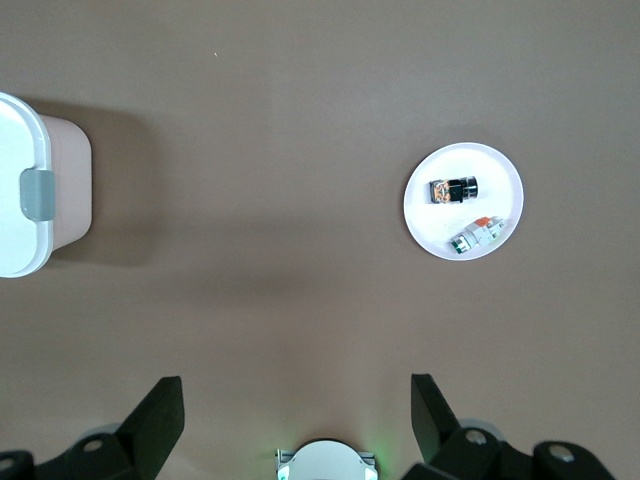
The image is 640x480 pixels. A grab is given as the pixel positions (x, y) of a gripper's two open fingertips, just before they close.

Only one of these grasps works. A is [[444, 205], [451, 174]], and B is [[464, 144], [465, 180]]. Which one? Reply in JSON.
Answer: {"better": "A", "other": "finger_hits_object"}

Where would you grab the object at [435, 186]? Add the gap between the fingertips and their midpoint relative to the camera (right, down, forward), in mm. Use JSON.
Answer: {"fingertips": [[451, 172], [454, 207]], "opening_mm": 56, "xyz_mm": [204, -80, 604]}

